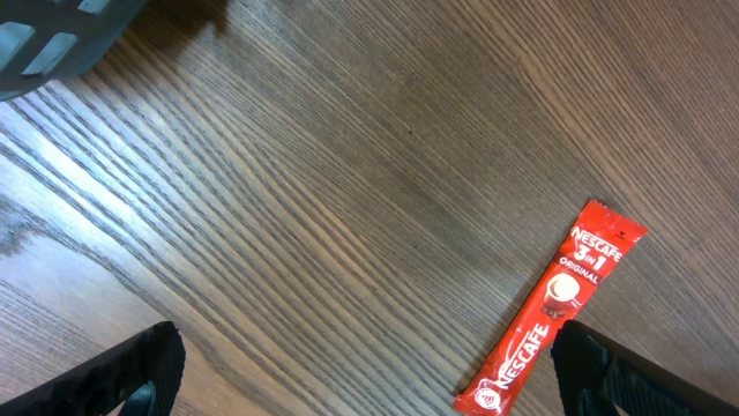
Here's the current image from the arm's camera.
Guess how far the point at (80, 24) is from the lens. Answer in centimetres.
Approx. 14.2 centimetres.

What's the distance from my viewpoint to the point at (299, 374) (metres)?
Approx. 0.236 metres.

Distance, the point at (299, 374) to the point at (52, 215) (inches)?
Approx. 6.6 inches.

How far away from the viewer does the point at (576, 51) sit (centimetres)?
Approx. 19.9 centimetres.

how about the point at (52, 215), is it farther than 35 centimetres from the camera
Nope.

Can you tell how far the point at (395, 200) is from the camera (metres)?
Approx. 0.212 metres.

